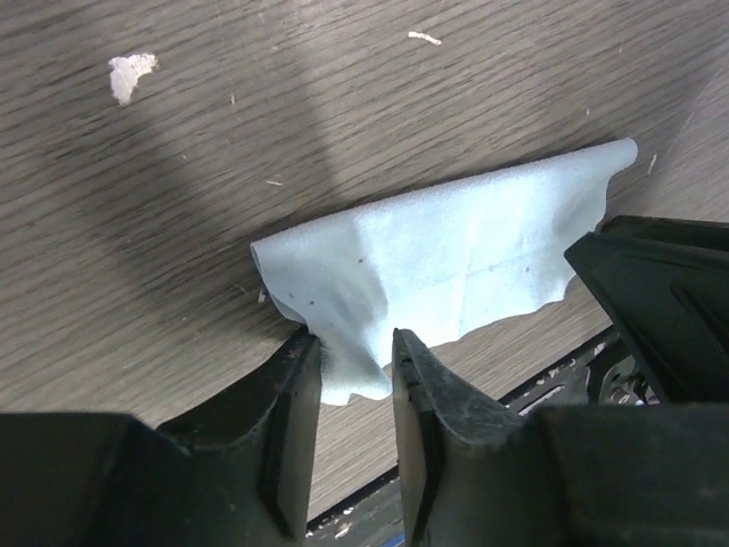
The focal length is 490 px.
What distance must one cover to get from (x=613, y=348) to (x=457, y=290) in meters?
0.147

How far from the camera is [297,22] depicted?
99mm

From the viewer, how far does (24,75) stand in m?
0.083

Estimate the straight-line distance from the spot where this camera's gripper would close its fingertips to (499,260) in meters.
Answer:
0.059

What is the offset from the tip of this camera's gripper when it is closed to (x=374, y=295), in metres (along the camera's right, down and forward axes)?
(0.006, -0.012, 0.001)

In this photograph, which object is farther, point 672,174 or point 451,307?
point 672,174

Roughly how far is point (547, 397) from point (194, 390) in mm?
196

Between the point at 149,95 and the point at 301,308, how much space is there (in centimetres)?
6.6

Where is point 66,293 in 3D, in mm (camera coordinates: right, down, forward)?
(-65, 4, 107)

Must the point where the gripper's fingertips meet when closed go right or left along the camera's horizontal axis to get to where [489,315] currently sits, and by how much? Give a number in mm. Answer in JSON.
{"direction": "right", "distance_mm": 51}

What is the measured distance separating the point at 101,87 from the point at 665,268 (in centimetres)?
16.5

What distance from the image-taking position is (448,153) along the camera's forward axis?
138mm

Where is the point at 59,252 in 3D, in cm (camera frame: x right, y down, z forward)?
(-6.3, -0.4, 10.1)

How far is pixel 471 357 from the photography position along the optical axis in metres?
0.204

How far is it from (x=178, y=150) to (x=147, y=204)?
1.4cm

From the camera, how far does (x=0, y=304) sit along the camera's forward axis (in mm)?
101

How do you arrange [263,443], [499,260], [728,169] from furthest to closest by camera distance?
1. [728,169]
2. [499,260]
3. [263,443]

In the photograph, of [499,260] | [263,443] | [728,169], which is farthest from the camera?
[728,169]

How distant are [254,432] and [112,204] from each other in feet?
0.200

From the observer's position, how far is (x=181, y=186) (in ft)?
0.348

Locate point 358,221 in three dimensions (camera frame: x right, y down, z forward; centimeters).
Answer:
(-0.2, -1.4, 13.1)

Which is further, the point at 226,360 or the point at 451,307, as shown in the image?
the point at 451,307

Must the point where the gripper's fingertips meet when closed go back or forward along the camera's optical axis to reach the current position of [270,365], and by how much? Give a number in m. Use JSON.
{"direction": "back", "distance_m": 0.041}

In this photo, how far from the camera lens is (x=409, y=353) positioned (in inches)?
4.55

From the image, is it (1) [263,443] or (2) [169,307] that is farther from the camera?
(2) [169,307]

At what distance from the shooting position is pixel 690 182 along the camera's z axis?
214 millimetres

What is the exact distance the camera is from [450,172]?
0.142 m
